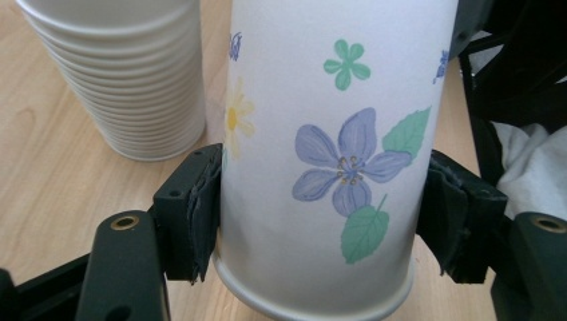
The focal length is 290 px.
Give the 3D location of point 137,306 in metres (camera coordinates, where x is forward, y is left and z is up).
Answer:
(0.047, 0.024, -0.024)

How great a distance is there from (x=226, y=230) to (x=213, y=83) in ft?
0.592

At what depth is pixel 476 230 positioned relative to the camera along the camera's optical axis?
7.1 centimetres

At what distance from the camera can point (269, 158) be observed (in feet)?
0.225

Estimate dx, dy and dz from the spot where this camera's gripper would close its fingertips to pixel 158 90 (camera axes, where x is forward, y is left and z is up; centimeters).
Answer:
(3.3, 7.2, 3.7)

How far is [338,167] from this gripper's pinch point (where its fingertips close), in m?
0.046

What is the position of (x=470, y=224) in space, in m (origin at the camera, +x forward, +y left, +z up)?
(0.070, -0.045, -0.015)

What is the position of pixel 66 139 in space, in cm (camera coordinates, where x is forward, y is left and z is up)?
(19.4, 14.6, 1.4)

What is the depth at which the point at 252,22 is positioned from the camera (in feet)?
0.210

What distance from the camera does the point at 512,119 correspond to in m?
0.337

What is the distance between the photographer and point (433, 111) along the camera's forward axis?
0.070 m

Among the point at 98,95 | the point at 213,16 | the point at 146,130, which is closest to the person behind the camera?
the point at 98,95

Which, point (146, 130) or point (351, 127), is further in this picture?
point (146, 130)

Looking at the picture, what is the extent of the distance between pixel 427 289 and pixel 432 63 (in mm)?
178

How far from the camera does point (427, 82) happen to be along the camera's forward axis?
0.065 metres

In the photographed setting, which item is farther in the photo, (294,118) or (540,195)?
(540,195)

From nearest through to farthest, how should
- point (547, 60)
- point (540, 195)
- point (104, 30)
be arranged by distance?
point (104, 30), point (540, 195), point (547, 60)

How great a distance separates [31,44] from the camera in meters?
0.224

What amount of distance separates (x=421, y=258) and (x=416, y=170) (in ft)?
0.521

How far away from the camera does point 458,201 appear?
7.4 cm

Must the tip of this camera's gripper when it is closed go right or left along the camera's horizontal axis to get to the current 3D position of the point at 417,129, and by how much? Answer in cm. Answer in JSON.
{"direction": "right", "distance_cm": 2.1}

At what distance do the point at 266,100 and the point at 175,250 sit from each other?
0.044 meters

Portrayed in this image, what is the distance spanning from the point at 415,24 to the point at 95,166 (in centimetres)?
20.1

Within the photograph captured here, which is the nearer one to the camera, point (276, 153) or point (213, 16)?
point (276, 153)

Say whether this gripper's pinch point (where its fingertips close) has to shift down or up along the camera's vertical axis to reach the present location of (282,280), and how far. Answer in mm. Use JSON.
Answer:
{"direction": "down", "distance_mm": 29}

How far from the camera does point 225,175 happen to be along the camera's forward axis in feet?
0.270

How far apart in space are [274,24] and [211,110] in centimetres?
17.5
